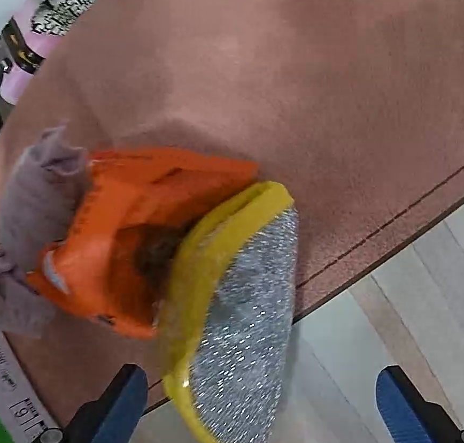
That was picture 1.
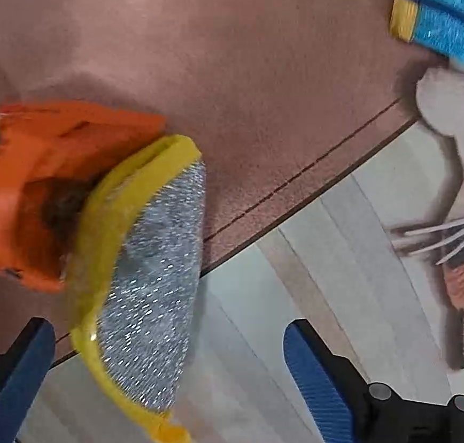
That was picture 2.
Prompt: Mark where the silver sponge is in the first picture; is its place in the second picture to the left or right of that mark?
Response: Left.

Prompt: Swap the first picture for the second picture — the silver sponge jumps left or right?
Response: Left.

